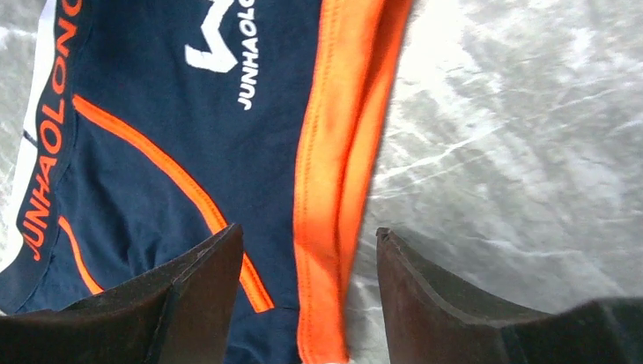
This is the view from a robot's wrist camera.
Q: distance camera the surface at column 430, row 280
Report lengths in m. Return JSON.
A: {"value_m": 0.09}
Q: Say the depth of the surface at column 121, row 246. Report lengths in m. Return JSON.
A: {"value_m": 0.22}
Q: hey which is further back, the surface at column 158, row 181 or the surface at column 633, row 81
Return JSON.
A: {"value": "surface at column 158, row 181"}
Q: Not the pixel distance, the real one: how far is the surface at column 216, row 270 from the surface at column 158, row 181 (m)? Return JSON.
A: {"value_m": 0.10}
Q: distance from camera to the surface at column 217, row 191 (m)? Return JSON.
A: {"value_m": 0.18}
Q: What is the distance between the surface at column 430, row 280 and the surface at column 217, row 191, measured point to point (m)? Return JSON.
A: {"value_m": 0.11}
